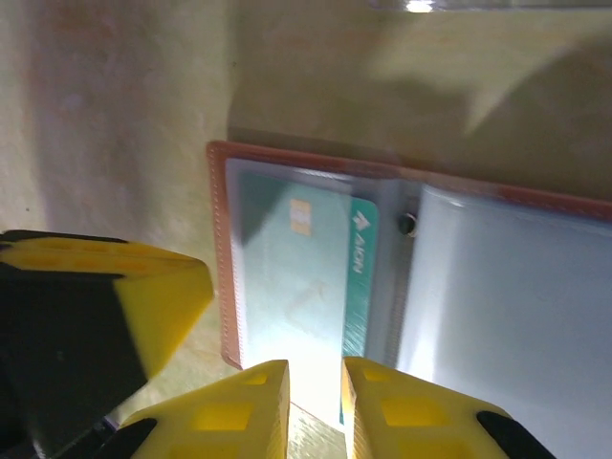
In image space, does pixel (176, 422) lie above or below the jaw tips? below
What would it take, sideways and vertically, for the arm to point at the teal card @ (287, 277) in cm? 0.9cm to the left and 0.2cm up
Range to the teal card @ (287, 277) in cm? 13.0cm
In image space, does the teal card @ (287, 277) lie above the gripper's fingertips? yes
